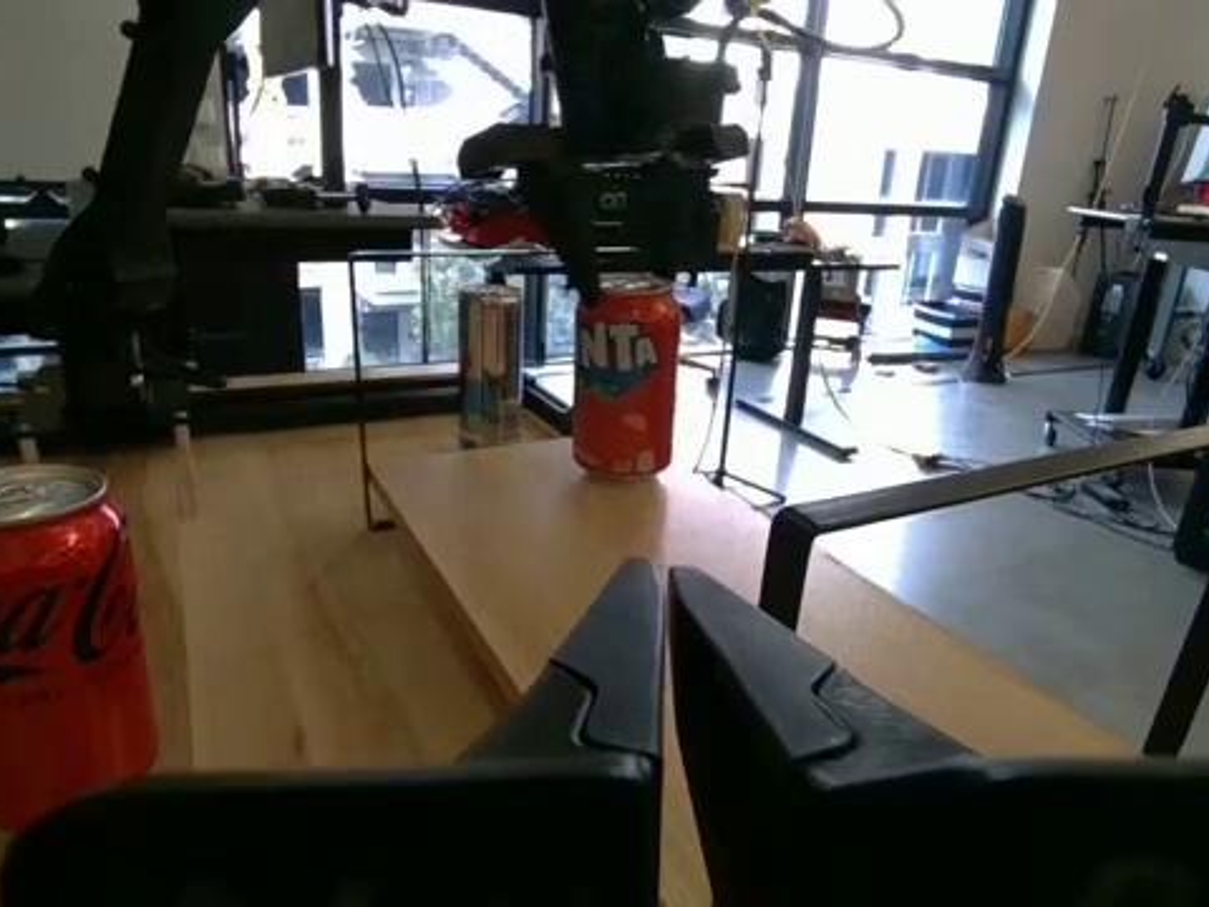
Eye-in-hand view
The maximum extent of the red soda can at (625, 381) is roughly 5 inches.
